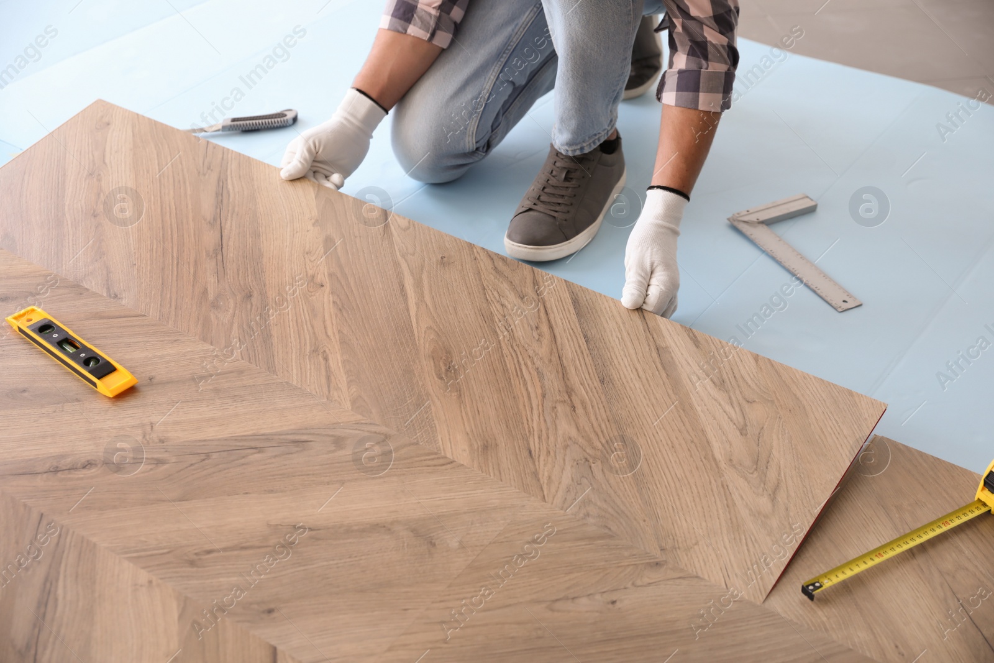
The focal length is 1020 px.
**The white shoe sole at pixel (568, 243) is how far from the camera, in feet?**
5

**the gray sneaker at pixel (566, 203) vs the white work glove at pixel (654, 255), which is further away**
gray sneaker

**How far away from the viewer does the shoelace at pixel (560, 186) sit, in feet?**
5

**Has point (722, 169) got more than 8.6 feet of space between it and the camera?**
No.

